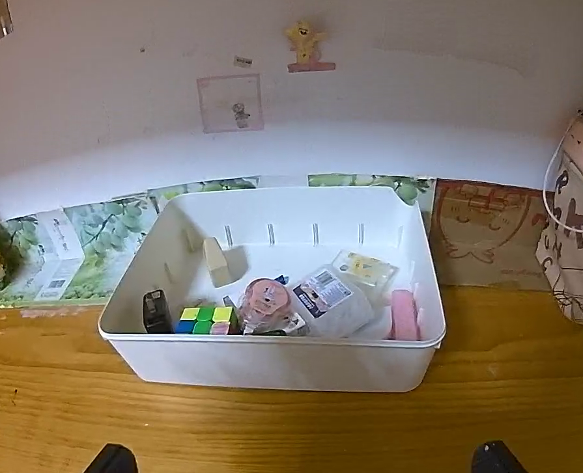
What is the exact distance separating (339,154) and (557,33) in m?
0.307

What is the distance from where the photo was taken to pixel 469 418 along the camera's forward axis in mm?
316

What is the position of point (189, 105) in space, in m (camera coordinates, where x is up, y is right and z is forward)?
(0.161, -0.119, 0.453)

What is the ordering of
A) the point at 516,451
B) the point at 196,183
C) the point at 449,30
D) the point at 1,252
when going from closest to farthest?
the point at 516,451, the point at 449,30, the point at 196,183, the point at 1,252

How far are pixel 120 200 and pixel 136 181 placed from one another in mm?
39

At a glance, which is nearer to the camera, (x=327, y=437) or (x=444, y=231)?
(x=327, y=437)

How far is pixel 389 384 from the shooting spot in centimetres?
33.5

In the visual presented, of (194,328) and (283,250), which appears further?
(283,250)

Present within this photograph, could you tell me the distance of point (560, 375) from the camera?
339 millimetres

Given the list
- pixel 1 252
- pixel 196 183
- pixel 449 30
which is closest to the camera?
pixel 449 30

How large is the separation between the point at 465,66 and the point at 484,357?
1.046 ft

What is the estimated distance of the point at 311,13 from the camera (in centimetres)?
38.0

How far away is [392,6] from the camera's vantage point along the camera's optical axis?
14.38 inches

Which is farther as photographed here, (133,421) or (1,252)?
(1,252)

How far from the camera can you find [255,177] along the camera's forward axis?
50.3 cm

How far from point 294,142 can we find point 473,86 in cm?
21.7

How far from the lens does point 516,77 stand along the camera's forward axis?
38.4cm

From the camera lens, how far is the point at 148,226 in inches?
21.96

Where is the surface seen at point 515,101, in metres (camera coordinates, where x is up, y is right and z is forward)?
(0.172, 0.252, 0.400)

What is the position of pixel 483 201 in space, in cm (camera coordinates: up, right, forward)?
(5.6, 24.6, 48.1)

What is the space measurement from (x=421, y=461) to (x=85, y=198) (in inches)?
21.37

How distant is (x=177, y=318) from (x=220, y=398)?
128 mm

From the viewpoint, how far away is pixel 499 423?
30.7 centimetres
